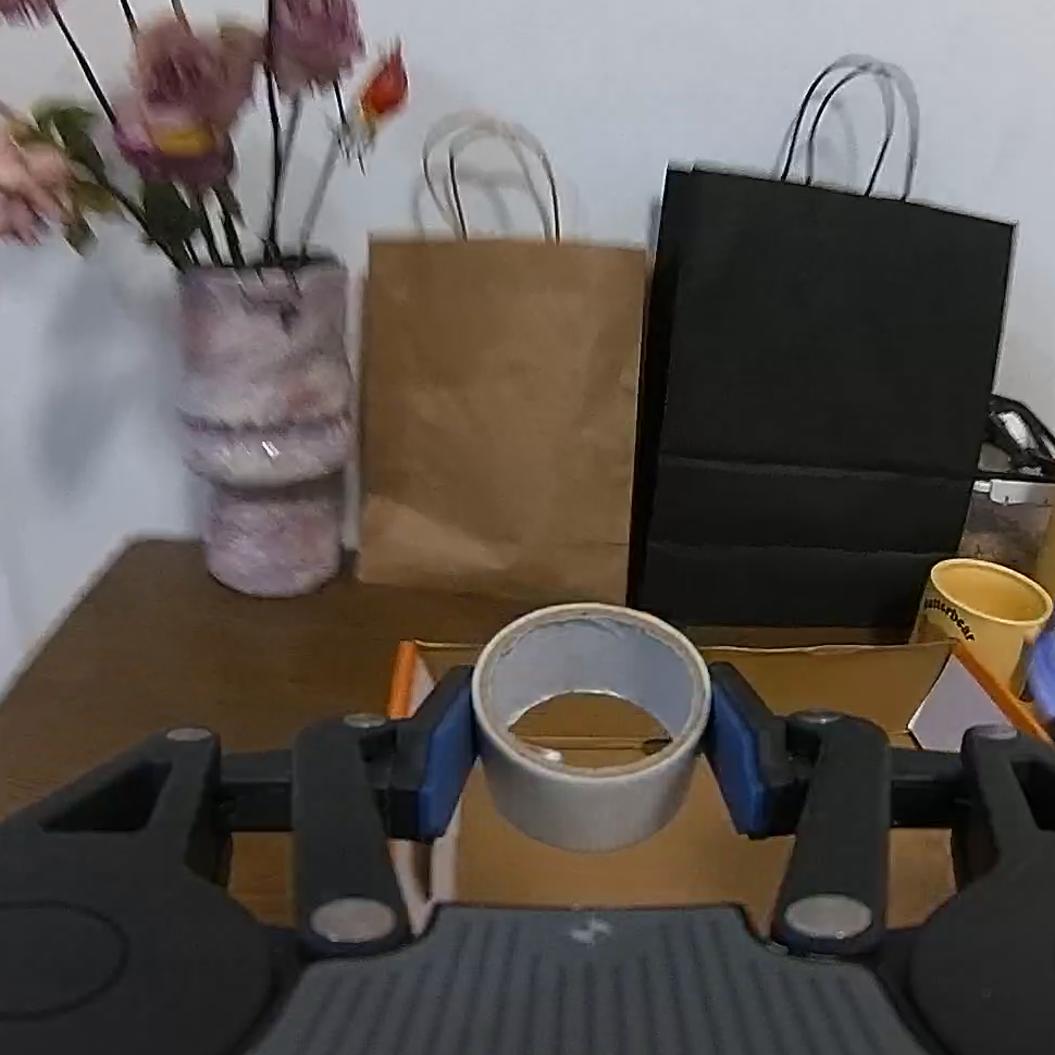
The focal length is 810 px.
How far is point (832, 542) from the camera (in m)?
0.586
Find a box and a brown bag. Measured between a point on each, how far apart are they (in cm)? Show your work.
Box: pixel (928, 689), depth: about 46.6 cm
Brown bag: pixel (499, 349), depth: about 56.7 cm
Gap in the image plane: about 35.4 cm
Depth gap = 56.7 - 46.6 = 10.1 cm
Distance = sqrt(gap in the image plane^2 + depth gap^2) = sqrt(35.4^2 + 10.1^2) = 36.8 cm
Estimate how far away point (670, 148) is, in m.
0.580
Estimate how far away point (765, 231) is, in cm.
51.1
